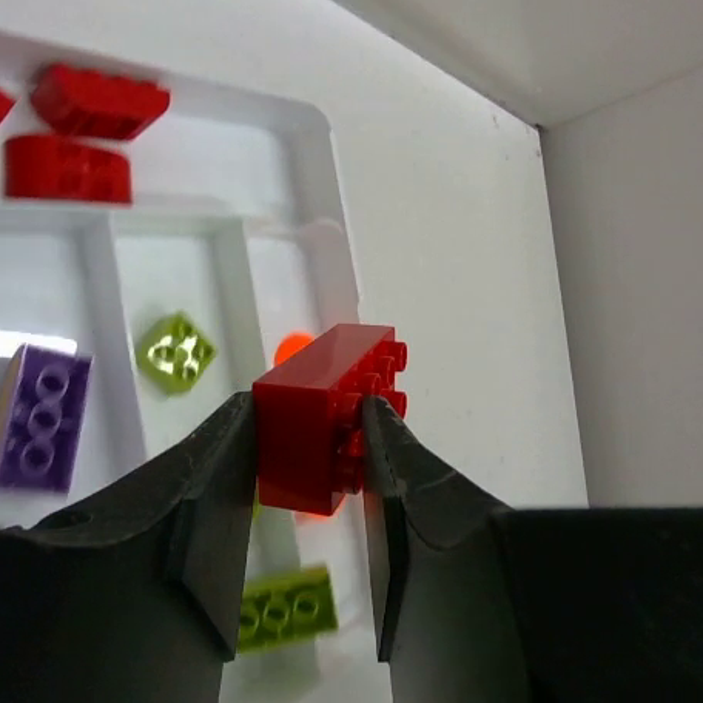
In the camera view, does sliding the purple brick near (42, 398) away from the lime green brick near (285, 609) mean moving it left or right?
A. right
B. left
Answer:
B
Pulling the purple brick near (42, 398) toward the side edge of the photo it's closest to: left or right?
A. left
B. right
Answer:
A
